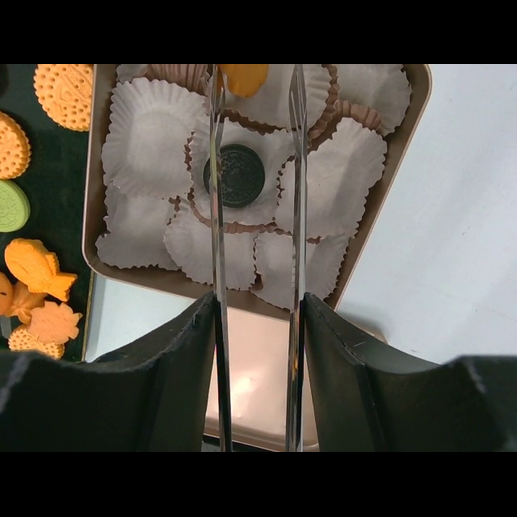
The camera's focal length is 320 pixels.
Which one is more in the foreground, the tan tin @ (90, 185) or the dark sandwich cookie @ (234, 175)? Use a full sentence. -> Depth-wise, of the tan tin @ (90, 185) and the dark sandwich cookie @ (234, 175), the nearer is the tan tin.
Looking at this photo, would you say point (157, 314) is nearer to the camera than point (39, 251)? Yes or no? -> no
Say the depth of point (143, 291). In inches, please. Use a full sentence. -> From where the picture was taken, point (143, 291) is about 11.5 inches away.
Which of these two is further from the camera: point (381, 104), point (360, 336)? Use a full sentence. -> Of point (381, 104) and point (360, 336), the one with the larger depth is point (381, 104).
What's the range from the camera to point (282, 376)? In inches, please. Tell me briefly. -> The depth of point (282, 376) is 12.9 inches.
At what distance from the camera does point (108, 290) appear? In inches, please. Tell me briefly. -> From the lens, point (108, 290) is about 11.4 inches away.
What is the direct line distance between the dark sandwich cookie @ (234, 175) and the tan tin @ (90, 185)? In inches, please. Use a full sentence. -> The vector from the dark sandwich cookie @ (234, 175) to the tan tin @ (90, 185) has a length of 3.8 inches.
